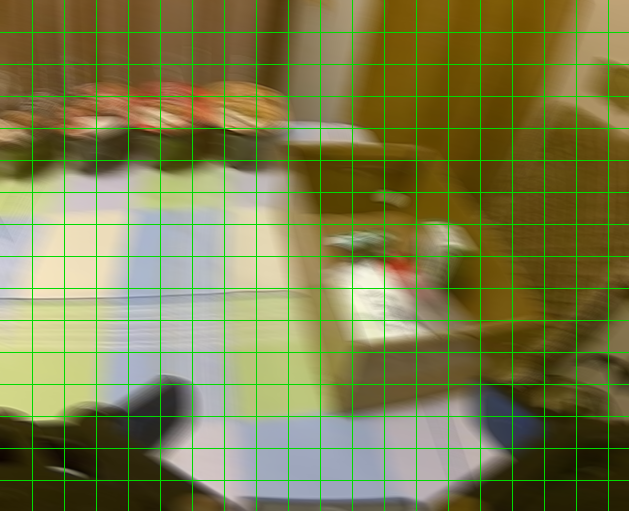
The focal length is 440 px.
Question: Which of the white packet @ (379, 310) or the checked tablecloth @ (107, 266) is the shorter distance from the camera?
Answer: the white packet

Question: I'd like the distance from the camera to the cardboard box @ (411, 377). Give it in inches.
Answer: 16.3 in

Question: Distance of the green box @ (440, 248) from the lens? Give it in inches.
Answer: 19.4 in

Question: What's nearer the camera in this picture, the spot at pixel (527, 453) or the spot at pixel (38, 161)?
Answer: the spot at pixel (527, 453)

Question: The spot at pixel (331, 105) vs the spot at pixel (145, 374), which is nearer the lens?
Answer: the spot at pixel (145, 374)

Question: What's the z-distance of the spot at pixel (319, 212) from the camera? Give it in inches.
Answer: 26.3 in

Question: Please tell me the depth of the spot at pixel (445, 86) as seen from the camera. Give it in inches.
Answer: 35.1 in

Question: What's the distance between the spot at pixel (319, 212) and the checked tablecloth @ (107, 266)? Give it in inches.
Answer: 12.6 in

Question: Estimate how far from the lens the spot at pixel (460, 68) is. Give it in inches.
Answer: 33.9 in

